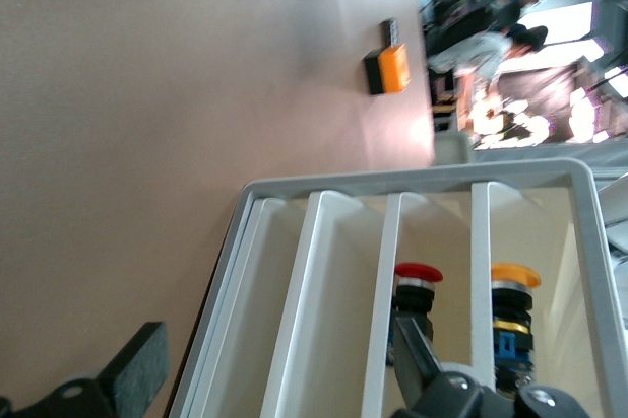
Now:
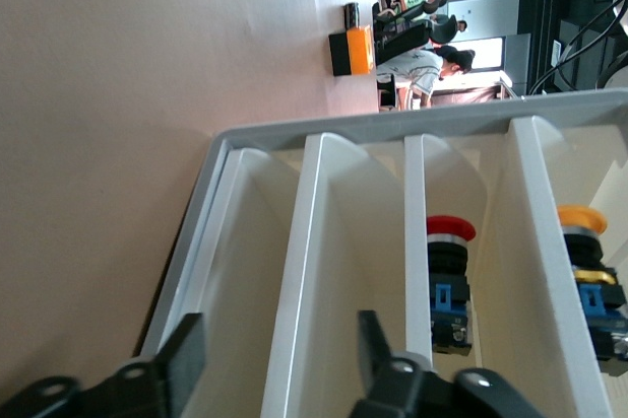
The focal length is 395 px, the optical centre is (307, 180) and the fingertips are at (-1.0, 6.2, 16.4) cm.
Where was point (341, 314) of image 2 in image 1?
[344, 328]
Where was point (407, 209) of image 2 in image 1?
[380, 260]
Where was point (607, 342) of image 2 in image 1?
[511, 379]
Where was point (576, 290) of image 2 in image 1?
[492, 337]
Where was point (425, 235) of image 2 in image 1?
[392, 282]
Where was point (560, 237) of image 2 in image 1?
[488, 293]
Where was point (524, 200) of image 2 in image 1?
[469, 257]
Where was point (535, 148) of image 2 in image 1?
[484, 212]
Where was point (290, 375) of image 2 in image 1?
[282, 386]
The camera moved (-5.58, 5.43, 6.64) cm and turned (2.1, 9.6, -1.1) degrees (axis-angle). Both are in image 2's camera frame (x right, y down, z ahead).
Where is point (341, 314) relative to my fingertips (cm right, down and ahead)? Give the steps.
Match in image 1: (344, 328)
Lens distortion: small
Corrected for the turn = (344, 328) rotated by (-2.1, -9.6, 1.1) degrees = (275, 345)
Shift in x = 275 − 341 = -66 px
Pixels from centre = 275 − 307 = -32 px
Depth = (focal length × move right − pixels from centre × move ahead) / shift = (395 × (-5.58) − (-32) × 6.64) / (-66) = (-2204.1 − (-212.48)) / (-66) = -1991.62 / (-66) = 30.2 cm
Right of the camera = (x − centre x) × depth / focal length = (341 − 307) × 30.2 / 395 = 2.6 cm
Down from the camera = (y − centre y) × depth / focal length = (314 − 180) × 30.2 / 395 = 10.2 cm
From the fingertips = (right, down, depth) − fingertips = (2.6, 10.2, 30.2) − (-1.0, 6.2, 16.4) = (3.6, 4.0, 13.8) cm
Is that point where the fingertips would close? no
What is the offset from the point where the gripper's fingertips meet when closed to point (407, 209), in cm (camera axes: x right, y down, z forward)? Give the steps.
Match in image 1: (380, 260)
Lens distortion: small
Corrected for the turn = (380, 260) rotated by (-2.1, -9.6, 1.1) degrees = (312, 275)
Shift in x = 312 − 407 = -95 px
Pixels from centre = 312 − 307 = 5 px
Depth = (focal length × move right − pixels from centre × move ahead) / shift = (395 × (-5.58) − 5 × 6.64) / (-95) = (-2204.1 − 33.2) / (-95) = -2237.3 / (-95) = 23.6 cm
Right of the camera = (x − centre x) × depth / focal length = (407 − 307) × 23.6 / 395 = 6.0 cm
Down from the camera = (y − centre y) × depth / focal length = (209 − 180) × 23.6 / 395 = 1.7 cm
From the fingertips = (right, down, depth) − fingertips = (6.0, 1.7, 23.6) − (-1.0, 6.2, 16.4) = (7.0, -4.5, 7.2) cm
Is that point where the fingertips would close? no
